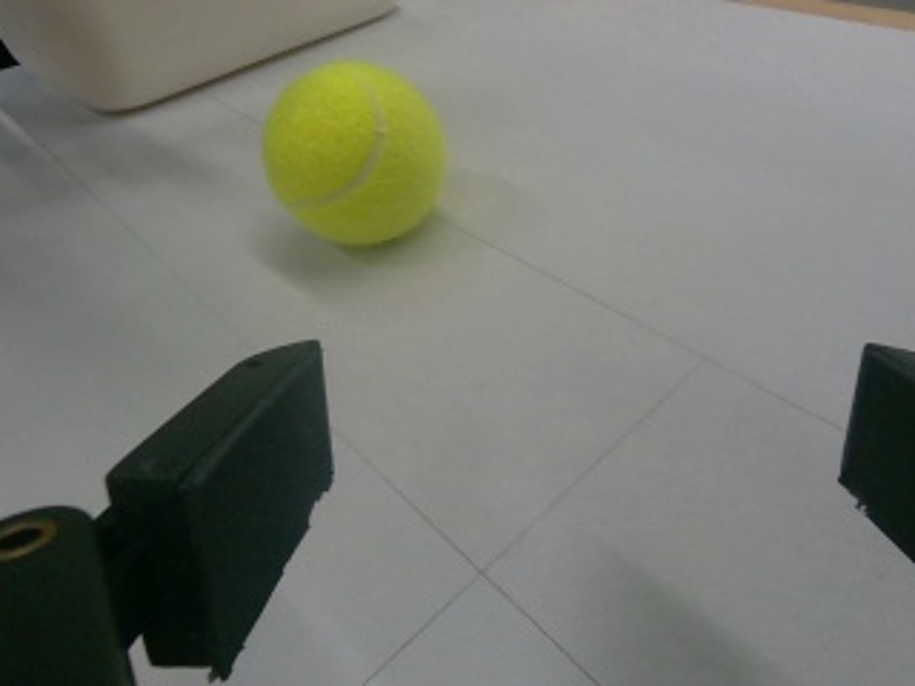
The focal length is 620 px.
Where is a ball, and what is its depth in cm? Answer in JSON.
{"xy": [353, 152], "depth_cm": 20.7}
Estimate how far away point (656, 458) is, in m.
0.17
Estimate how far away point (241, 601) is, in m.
0.07
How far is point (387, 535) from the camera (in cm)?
15.6
